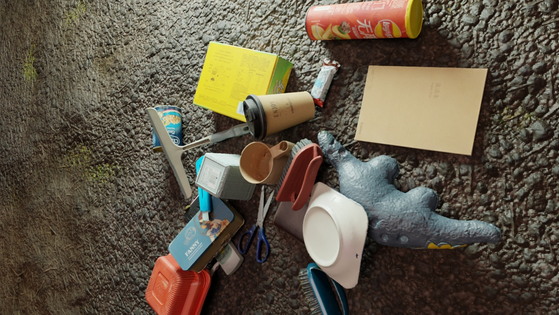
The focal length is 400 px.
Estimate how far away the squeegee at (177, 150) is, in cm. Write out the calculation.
Edges: (154, 130), (249, 130)
True size parallel to the image plane ≈ 23.2 cm
Apparent size = 249 - 154 = 95 px
Depth = focal length * true size / apparent size = 400 * 23.2 / 95 = 97.7 cm
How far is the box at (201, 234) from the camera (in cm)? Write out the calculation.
Edges: (232, 206), (177, 263)
True size parallel to the image plane ≈ 18.0 cm
Apparent size = sqrt((232 - 177)^2 + (263 - 206)^2) = 79 px
Depth = focal length * true size / apparent size = 400 * 18.0 / 79 = 91.1 cm
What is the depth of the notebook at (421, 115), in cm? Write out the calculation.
Edges: (359, 112), (480, 112)
True size parallel to the image plane ≈ 22.0 cm
Apparent size = 480 - 359 = 121 px
Depth = focal length * true size / apparent size = 400 * 22.0 / 121 = 72.7 cm
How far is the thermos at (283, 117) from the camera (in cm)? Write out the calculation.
Edges: (246, 120), (312, 98)
True size parallel to the image plane ≈ 14.2 cm
Apparent size = sqrt((312 - 246)^2 + (120 - 98)^2) = 70 px
Depth = focal length * true size / apparent size = 400 * 14.2 / 70 = 81.1 cm
